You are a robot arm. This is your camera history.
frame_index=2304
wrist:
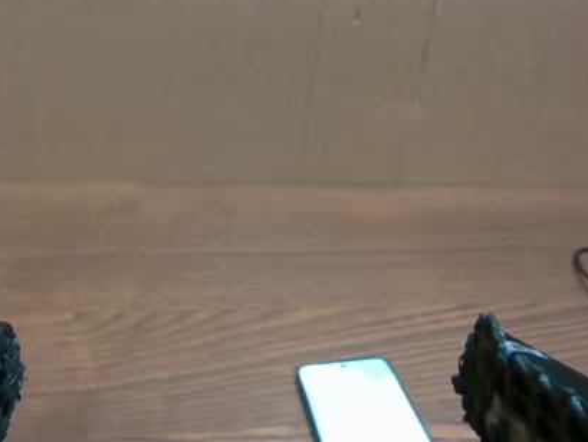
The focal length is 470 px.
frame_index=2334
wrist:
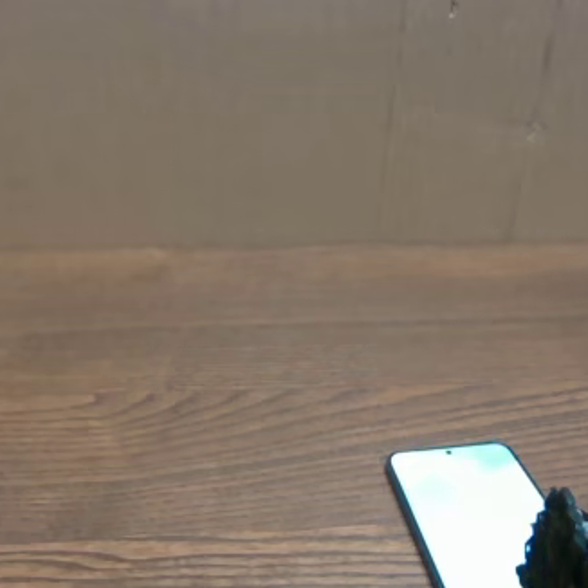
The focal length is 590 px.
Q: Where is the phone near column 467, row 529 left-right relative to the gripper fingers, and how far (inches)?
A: 4 inches to the right or so.
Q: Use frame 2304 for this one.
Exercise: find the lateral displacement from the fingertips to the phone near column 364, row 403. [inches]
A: For the phone near column 364, row 403: 3 inches to the right.
